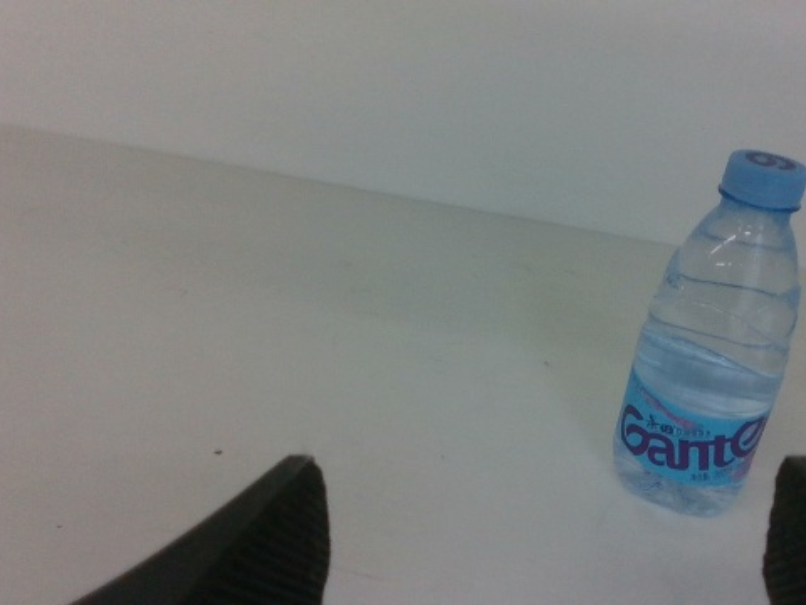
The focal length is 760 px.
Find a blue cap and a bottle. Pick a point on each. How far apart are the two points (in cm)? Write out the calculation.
Blue cap: at (766, 178), depth ≈ 29.0 cm
Bottle: at (712, 343), depth ≈ 31.6 cm
Offset in the image plane ≈ 6.5 cm
Depth offset = 31.6 − 29.0 = 2.6 cm
Straight-line distance = √(offset in the image plane² + depth offset²) = √(6.5² + 2.6²) = 7.0 cm
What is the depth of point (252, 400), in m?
0.39
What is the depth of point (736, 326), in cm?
31.2
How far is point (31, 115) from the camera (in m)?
0.68
